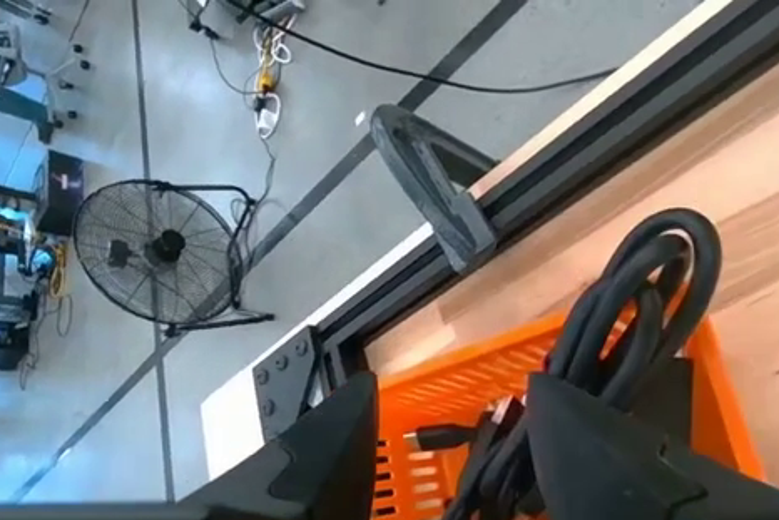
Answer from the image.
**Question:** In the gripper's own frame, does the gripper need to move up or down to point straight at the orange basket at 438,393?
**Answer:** Down

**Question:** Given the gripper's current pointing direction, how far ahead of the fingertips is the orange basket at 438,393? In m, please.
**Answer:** Around 0.098 metres

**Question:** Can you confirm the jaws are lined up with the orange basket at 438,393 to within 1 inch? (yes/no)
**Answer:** No

